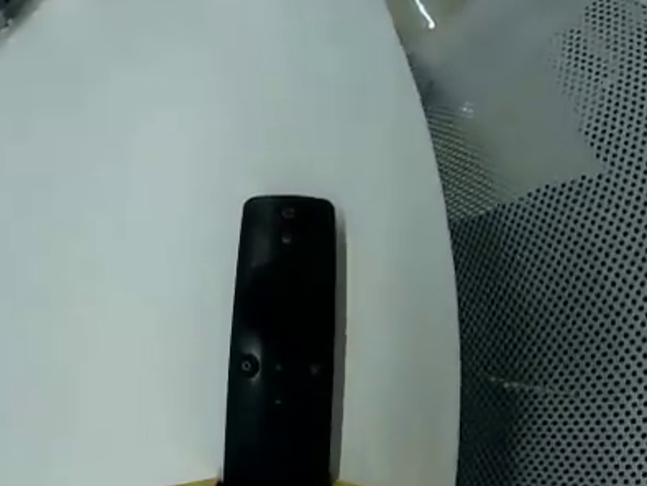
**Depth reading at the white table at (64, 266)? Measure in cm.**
13.6 cm

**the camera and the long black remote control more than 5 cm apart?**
yes

